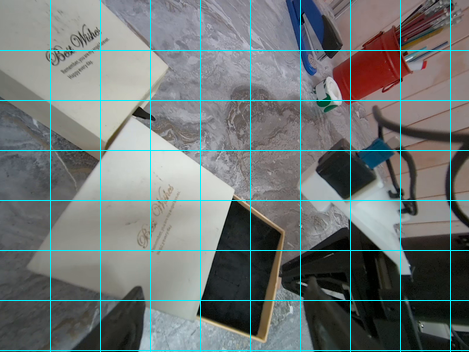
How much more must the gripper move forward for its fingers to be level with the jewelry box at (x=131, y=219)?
About 2.9 cm along the axis.
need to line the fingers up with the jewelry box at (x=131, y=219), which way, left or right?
Left, judging by the image.
